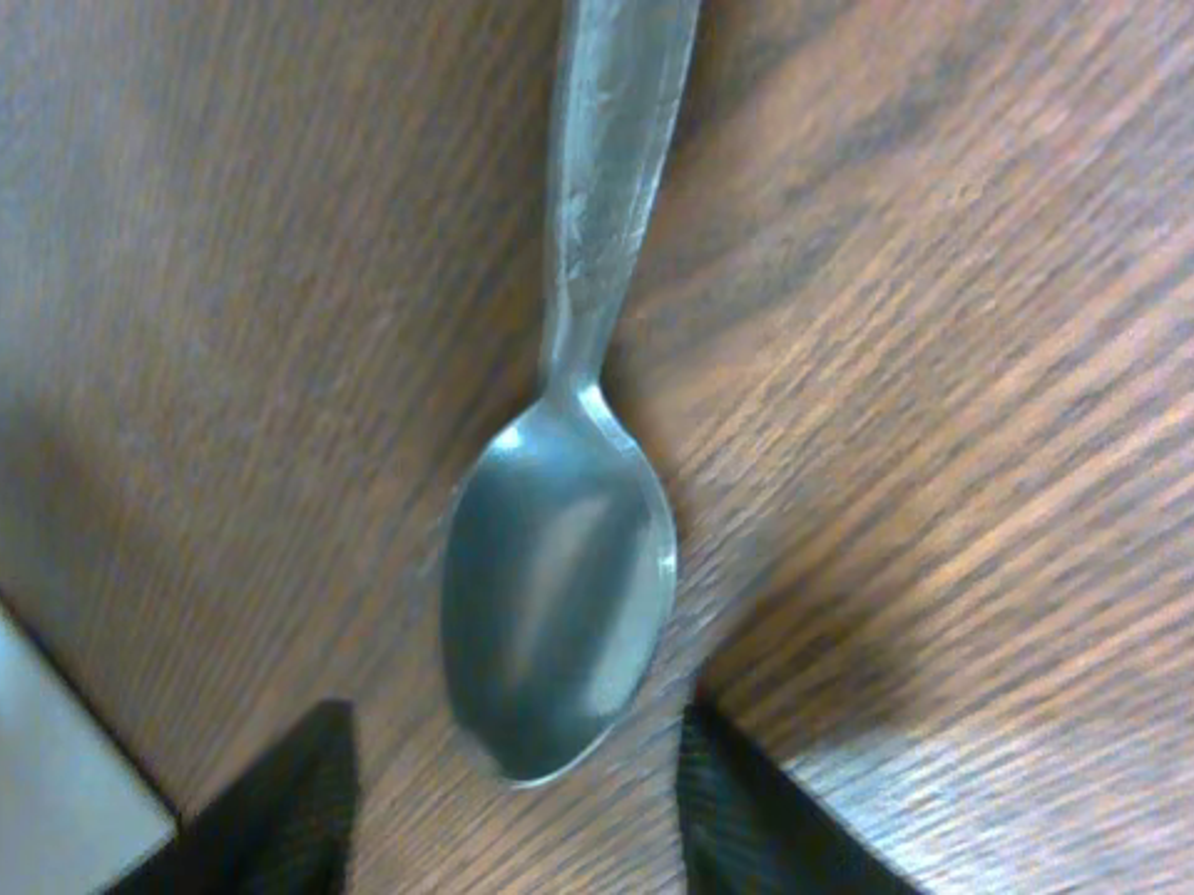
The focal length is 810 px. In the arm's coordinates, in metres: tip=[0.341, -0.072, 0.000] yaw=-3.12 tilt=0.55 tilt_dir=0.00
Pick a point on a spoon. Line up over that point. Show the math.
Spoon: at (563, 538)
Going straight down, the gripper lands at: (537, 706)
Offset right in the image ≈ 0.003 m
Offset up in the image ≈ 0.025 m
Image right, in the arm's axes = (cos(yaw), sin(yaw)) = (cos(-3.12), sin(-3.12)) = (-1.000, -0.022)
Image up, in the arm's axes = (-sin(yaw), cos(yaw)) = (0.022, -1.000)
Move = offset right × image right + offset up × image up = 0.003 × (-1.000, -0.022) + 0.025 × (0.022, -1.000) = (-0.002, -0.025) m
New position = tip + move = (0.341, -0.072) + (-0.002, -0.025) = (0.339, -0.097) m
Distance to move = √((-0.002)² + (-0.025)²) = 0.025 m
Lined up already (within 0.02 m)? 0.025 ≥ 0.02, so no
